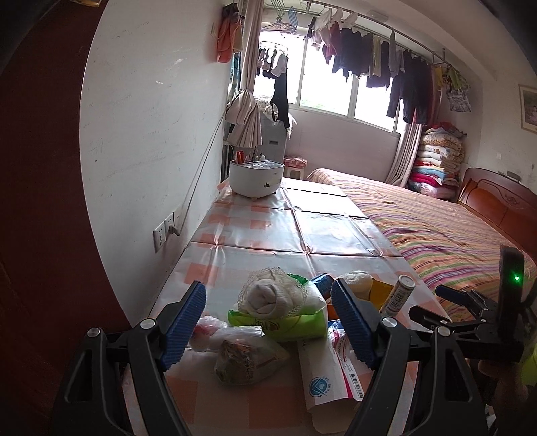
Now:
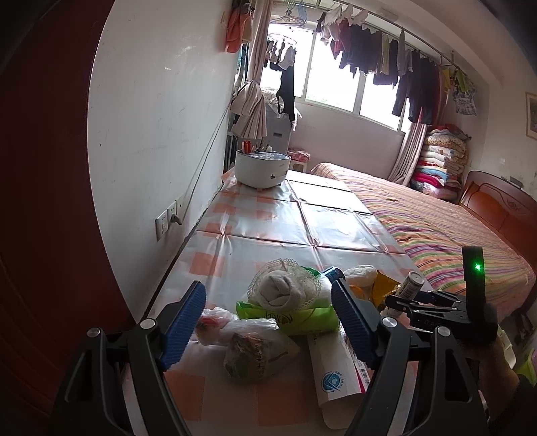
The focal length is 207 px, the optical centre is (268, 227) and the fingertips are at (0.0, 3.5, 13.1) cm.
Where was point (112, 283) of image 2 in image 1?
[109, 292]
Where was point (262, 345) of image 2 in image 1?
[250, 351]
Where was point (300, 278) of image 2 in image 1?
[287, 286]
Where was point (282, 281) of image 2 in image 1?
[268, 289]
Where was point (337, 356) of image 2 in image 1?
[325, 362]
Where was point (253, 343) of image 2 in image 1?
[241, 350]
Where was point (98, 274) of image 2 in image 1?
[94, 284]
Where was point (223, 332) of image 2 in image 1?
[212, 339]
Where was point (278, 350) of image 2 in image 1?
[266, 356]
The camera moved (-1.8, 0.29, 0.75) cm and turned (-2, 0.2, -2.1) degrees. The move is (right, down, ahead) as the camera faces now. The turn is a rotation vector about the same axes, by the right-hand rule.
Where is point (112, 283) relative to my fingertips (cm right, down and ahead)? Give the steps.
In image 1: (109, 292)
Lens distortion: too large to triangulate
Estimated depth ≈ 20.2 cm
Right of the camera ≈ -20.0 cm
Down from the camera ≈ 7.1 cm
Offset = (right, down, depth) − fingertips = (-20.0, 7.1, 20.2) − (0.0, 3.5, 13.1) = (-20.0, 3.6, 7.1) cm
Would the fingertips close on that exact spot? no
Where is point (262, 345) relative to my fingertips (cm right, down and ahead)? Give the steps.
In image 1: (250, 351)
Lens distortion: too large to triangulate
Estimated depth ≈ 18.1 cm
Right of the camera ≈ -0.5 cm
Down from the camera ≈ 11.6 cm
Offset = (right, down, depth) − fingertips = (-0.5, 11.6, 18.1) − (0.0, 3.5, 13.1) = (-0.5, 8.1, 5.0) cm
Would the fingertips close on that exact spot? no
